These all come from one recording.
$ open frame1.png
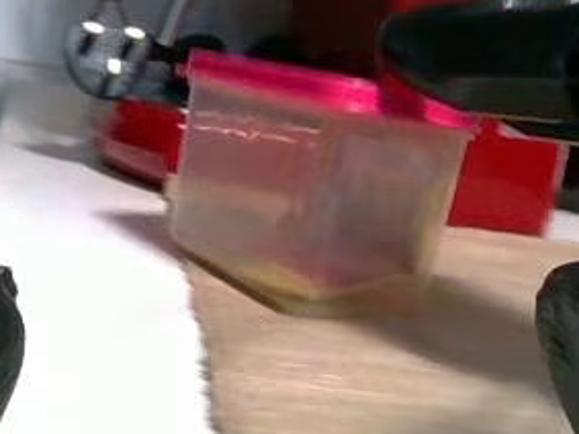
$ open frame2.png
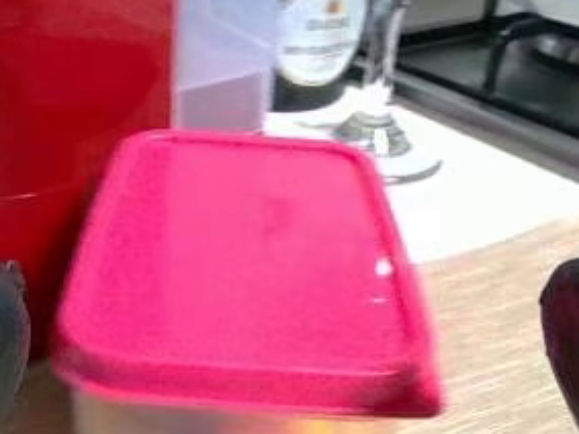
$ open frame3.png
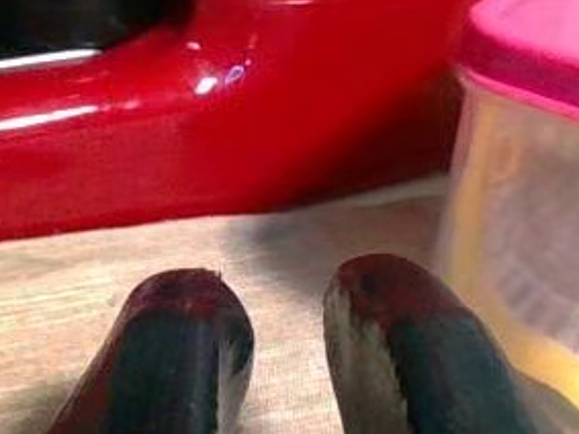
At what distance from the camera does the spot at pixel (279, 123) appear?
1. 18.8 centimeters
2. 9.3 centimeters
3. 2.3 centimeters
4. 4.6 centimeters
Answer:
1. 18.8 centimeters
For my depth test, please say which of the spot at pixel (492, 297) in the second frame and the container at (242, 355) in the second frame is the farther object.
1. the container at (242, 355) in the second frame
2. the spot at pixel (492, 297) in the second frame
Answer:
2. the spot at pixel (492, 297) in the second frame
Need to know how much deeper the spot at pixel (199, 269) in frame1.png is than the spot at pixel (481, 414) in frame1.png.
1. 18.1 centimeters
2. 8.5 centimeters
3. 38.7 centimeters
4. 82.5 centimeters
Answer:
2. 8.5 centimeters
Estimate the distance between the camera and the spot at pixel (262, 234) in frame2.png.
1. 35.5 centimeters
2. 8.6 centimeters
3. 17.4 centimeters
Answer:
3. 17.4 centimeters
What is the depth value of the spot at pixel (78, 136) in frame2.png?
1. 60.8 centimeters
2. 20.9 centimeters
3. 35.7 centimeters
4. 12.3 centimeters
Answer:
2. 20.9 centimeters
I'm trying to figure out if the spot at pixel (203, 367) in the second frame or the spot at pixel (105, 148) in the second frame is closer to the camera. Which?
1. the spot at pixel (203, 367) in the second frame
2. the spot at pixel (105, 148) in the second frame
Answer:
1. the spot at pixel (203, 367) in the second frame
